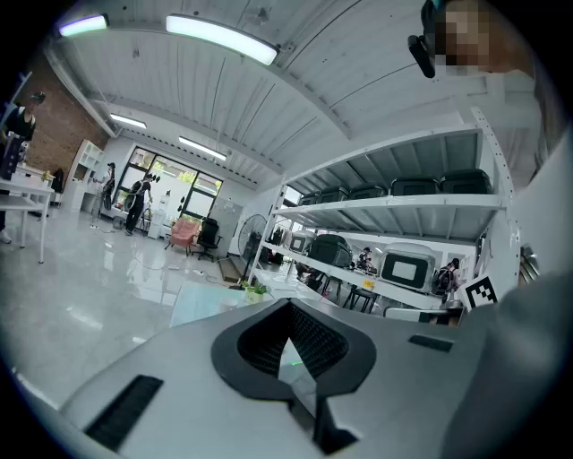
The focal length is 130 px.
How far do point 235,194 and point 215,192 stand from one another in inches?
25.79

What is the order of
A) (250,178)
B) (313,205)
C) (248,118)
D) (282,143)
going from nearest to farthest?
(313,205)
(248,118)
(282,143)
(250,178)

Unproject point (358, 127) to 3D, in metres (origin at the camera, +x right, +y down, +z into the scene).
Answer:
(0.981, -1.400, 1.465)

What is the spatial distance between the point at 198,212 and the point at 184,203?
51.3 centimetres

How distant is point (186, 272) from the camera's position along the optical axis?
6.873ft

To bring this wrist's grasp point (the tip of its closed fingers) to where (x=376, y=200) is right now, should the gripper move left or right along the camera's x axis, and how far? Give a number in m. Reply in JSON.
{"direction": "right", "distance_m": 0.475}

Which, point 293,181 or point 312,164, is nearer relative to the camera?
point 293,181

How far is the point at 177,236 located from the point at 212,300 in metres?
3.161

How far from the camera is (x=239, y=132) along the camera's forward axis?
2250mm

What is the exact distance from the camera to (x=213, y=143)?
2.785 m

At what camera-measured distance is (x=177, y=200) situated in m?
3.465

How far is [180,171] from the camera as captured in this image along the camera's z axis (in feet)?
11.198

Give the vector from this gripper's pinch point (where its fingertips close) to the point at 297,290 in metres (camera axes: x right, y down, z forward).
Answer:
(0.105, 0.583, 1.240)

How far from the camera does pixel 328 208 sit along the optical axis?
93.7 centimetres

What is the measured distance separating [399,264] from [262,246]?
1434 millimetres

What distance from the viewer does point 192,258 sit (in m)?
2.885

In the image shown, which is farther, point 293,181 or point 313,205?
point 293,181

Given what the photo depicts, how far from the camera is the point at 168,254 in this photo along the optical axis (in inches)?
97.15

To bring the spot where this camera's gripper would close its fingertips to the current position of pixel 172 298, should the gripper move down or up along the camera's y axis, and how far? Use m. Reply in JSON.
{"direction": "down", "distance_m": 0.823}

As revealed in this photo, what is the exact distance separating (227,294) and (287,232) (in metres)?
4.678

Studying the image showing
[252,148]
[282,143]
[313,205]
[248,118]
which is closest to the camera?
[313,205]

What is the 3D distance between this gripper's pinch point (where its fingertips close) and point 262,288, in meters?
0.752

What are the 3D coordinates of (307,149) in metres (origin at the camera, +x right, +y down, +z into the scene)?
(0.384, -1.505, 2.292)

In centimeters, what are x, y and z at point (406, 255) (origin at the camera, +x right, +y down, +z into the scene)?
(61.8, 13.2, 56.2)

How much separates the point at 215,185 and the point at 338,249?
14.469ft

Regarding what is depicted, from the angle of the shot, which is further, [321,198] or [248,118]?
[248,118]

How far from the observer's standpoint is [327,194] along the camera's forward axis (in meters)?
1.121
